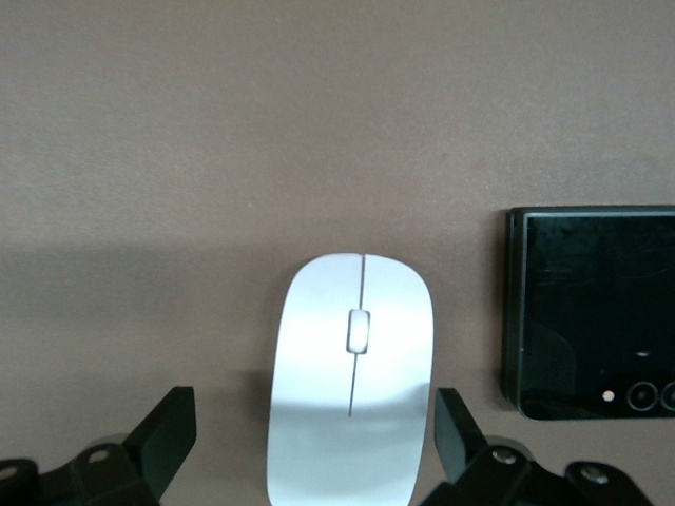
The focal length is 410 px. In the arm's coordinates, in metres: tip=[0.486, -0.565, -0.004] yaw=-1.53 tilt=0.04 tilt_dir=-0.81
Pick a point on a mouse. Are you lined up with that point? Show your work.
Mouse: at (350, 393)
Spot straight below the gripper: (315, 412)
Offset right in the picture ≈ 0.014 m
Offset up in the picture ≈ 0.015 m
Picture right, in the arm's axes = (cos(yaw), sin(yaw)) = (cos(-1.53), sin(-1.53)) = (0.041, -0.999)
Picture up, in the arm's axes = (-sin(yaw), cos(yaw)) = (0.999, 0.041)
Move = offset right × picture right + offset up × picture up = 0.014 × (0.041, -0.999) + 0.015 × (0.999, 0.041) = (0.016, -0.013) m
Goal = tip + move = (0.486, -0.565) + (0.016, -0.013) = (0.502, -0.578) m
Distance to move = √(0.016² + (-0.013)²) = 0.021 m
Lined up (within 0.02 m)? 0.021 ≥ 0.02, so no
